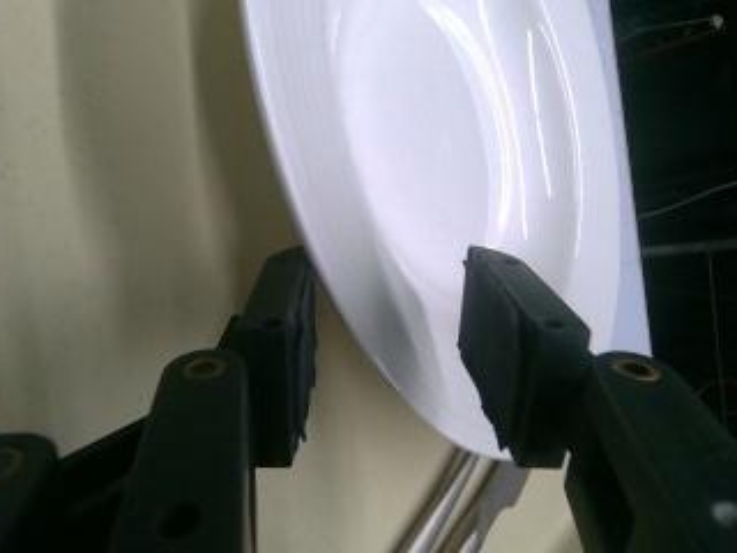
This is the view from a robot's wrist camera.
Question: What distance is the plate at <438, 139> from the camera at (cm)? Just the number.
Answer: 17.9

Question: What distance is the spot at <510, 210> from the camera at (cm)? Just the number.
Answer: 20.3

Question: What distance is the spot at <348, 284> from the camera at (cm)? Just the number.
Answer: 9.3

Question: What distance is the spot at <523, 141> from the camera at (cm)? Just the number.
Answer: 20.9

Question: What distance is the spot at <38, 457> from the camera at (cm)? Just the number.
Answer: 5.3

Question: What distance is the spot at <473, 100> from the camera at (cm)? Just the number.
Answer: 19.6

